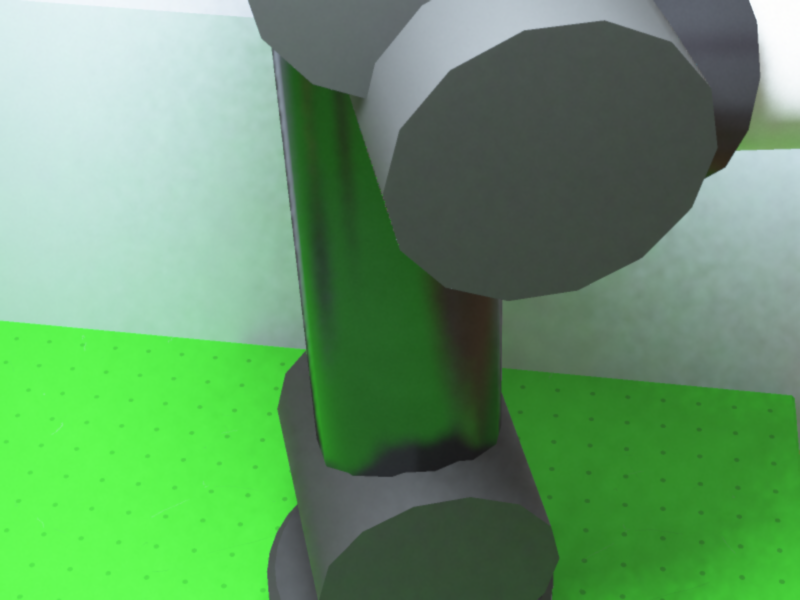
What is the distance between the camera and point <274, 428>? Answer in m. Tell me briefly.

The camera is 0.808 meters from point <274, 428>.

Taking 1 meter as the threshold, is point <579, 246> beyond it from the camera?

nope

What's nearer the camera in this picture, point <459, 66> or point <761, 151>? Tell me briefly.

point <459, 66>

